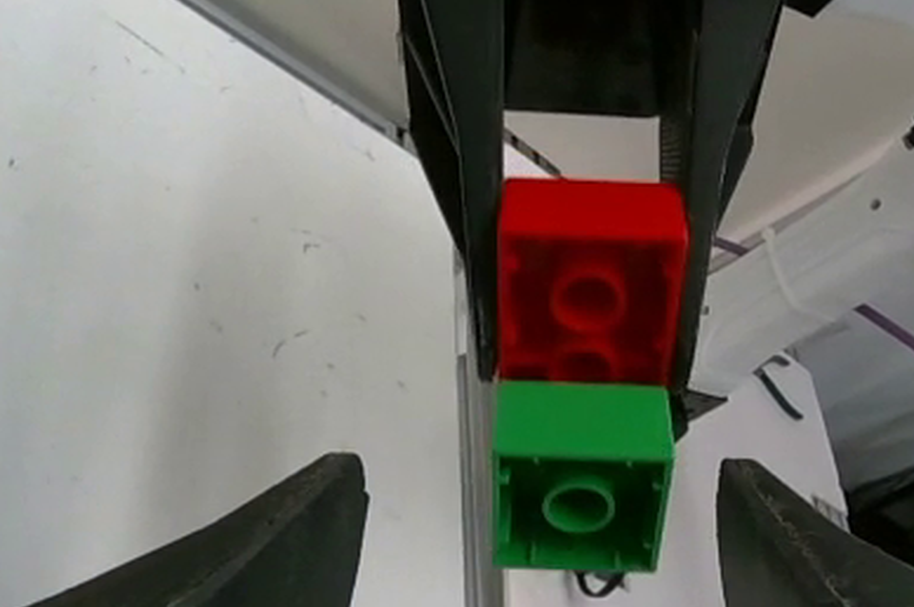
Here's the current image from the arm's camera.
Lining my fingers up with the red block takes a sideways move of 0.9 cm right.
Along the gripper's pointing direction, the red block lies ahead of the fingertips by 3.3 cm.
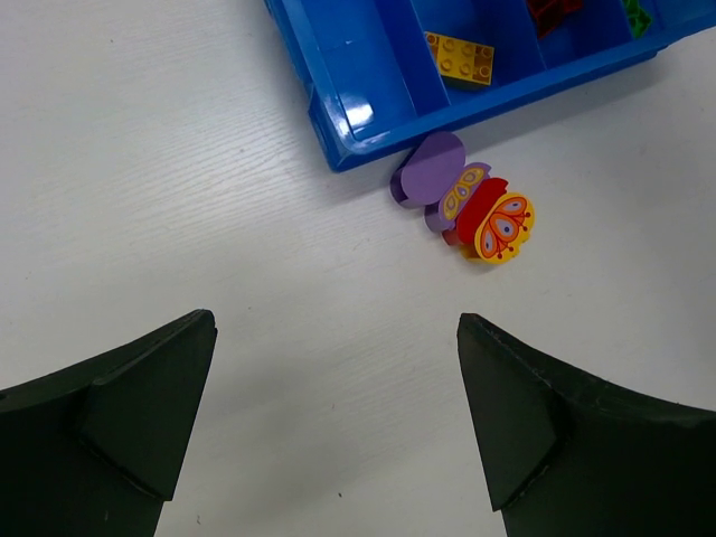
Lining my fingers up with the yellow lego takes a sideways move of 9.8 cm right.
Along the gripper's pointing direction, the yellow lego lies ahead of the fingertips by 28.2 cm.
